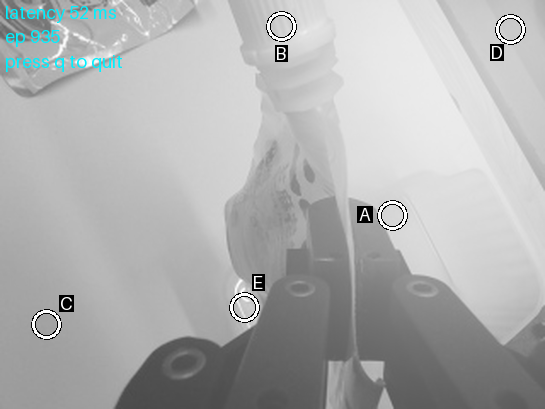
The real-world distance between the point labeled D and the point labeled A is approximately 1.498 metres.
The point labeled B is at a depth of 0.077 metres.
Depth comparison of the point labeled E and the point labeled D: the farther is the point labeled D.
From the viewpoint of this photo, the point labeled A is 0.363 metres away.
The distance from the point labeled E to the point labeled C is 0.139 metres.
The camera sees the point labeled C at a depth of 0.273 metres.
